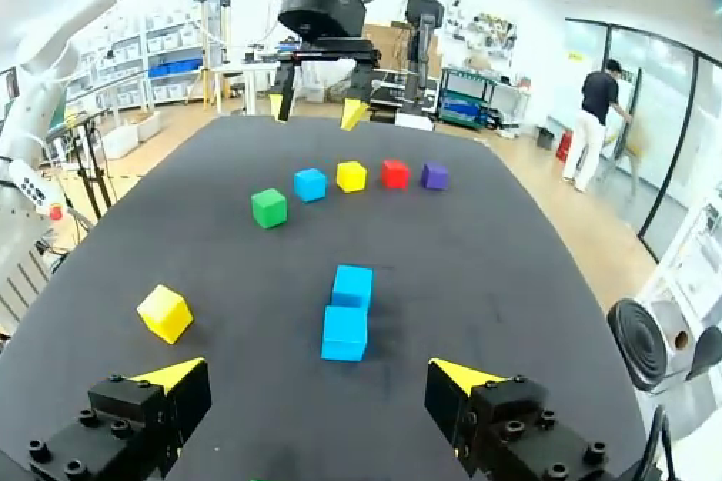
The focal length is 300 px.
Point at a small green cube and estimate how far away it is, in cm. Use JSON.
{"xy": [270, 204], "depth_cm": 31.9}
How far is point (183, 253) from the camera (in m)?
0.30
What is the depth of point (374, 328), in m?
0.24
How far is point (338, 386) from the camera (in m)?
0.20
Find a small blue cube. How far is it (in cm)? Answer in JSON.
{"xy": [308, 181], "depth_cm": 36.6}
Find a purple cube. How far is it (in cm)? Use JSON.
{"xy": [435, 176], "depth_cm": 42.0}
